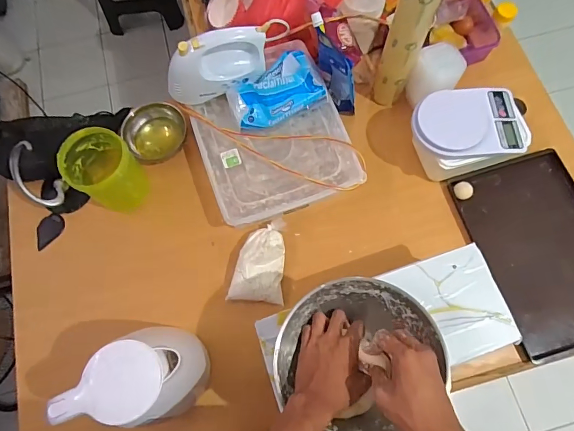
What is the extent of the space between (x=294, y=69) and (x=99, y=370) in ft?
1.979

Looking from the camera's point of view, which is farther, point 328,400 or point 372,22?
point 372,22

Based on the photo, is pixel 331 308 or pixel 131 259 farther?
pixel 131 259

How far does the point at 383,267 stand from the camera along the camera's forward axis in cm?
78.3

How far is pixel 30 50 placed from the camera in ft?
5.689

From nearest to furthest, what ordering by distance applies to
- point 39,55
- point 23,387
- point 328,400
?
point 328,400
point 23,387
point 39,55

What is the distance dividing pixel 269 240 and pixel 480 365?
43.5 centimetres

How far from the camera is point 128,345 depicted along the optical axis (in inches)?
20.78

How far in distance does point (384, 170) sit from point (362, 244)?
0.164 metres

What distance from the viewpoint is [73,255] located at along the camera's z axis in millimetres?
798

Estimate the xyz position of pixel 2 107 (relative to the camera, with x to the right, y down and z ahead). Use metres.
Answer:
(-1.138, -0.433, 1.580)

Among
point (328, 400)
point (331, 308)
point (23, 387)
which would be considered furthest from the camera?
point (23, 387)

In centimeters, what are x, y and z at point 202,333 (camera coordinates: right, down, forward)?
(-16.3, 22.9, 76.4)

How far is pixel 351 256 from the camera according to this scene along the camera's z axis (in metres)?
0.782

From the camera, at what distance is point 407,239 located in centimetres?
78.2

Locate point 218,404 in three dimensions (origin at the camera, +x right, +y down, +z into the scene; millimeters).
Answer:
(-125, 345, 722)

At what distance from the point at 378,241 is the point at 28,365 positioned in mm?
682

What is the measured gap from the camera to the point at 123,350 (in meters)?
0.528

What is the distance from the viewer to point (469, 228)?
0.777 m

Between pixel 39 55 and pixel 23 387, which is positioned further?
pixel 39 55

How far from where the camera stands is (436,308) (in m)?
0.601

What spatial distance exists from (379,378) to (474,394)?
44.47 inches

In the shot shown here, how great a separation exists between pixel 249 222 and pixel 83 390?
0.372m
